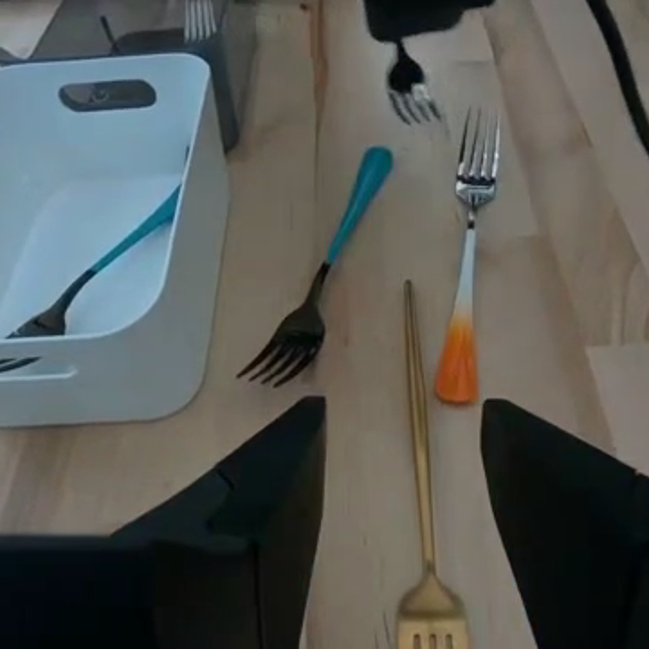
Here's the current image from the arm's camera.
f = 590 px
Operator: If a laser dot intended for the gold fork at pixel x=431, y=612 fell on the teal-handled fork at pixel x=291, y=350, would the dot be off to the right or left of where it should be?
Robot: left
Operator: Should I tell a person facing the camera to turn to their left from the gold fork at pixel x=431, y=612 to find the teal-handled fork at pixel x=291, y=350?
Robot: no
